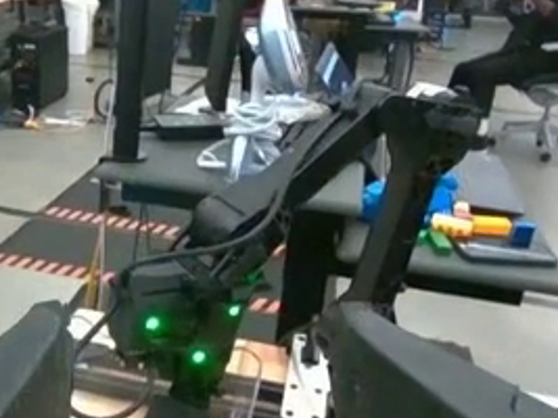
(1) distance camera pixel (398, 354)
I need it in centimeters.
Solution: Approximately 8.9 cm.
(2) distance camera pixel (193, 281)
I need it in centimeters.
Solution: Approximately 59.3 cm.
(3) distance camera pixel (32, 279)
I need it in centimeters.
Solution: Approximately 275.3 cm.
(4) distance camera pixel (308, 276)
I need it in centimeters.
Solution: Approximately 115.4 cm.
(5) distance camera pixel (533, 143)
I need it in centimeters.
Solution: Approximately 538.0 cm.
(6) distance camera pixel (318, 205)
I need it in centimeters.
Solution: Approximately 113.3 cm.
